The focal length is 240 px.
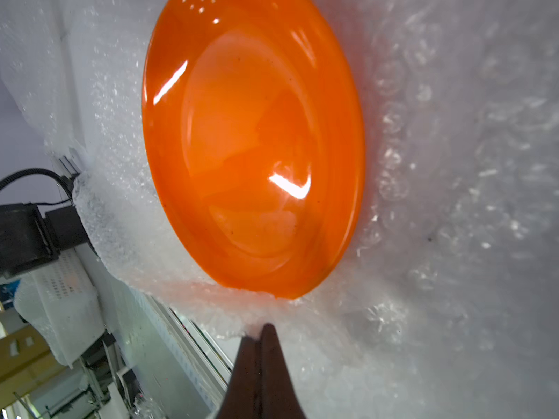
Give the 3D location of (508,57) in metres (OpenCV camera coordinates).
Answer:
(0.061, -0.038, 0.069)

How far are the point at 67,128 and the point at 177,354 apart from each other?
35.0cm

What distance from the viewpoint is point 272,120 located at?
11.2 cm

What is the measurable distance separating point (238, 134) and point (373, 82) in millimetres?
68

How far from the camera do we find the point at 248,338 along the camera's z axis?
84 mm

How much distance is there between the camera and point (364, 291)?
4.69 inches

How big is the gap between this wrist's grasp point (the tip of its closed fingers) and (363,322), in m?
0.059

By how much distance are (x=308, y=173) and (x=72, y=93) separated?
0.343m

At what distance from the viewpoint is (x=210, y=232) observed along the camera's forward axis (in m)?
0.159

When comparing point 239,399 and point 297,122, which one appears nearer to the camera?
point 239,399

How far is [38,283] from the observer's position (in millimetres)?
498

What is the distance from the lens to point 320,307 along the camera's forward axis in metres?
0.138

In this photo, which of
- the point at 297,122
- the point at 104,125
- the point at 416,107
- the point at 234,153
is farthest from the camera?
the point at 104,125

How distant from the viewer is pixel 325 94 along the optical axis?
0.092 meters

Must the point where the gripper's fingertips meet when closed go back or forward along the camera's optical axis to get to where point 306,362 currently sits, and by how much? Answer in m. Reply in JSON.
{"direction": "forward", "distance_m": 0.054}

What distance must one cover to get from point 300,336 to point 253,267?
47 millimetres

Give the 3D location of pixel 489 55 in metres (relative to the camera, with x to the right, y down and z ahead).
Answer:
(0.058, -0.040, 0.071)

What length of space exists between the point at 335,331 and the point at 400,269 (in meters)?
0.055

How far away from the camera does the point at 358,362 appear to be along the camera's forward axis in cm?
13.4

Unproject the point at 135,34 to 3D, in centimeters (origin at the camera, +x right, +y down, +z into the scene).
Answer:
(-10.8, -12.3, 16.5)

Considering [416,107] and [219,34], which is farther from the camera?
[219,34]

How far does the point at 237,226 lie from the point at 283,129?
66mm

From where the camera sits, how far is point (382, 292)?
114mm

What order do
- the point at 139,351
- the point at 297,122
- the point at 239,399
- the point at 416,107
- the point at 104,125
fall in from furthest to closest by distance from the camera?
the point at 139,351, the point at 104,125, the point at 297,122, the point at 416,107, the point at 239,399

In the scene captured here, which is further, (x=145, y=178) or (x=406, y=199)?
(x=145, y=178)

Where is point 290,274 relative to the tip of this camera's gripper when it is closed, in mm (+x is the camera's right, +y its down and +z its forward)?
(14, -17, 35)

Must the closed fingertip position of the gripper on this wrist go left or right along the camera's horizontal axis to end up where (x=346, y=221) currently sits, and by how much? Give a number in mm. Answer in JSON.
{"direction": "right", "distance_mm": 36}
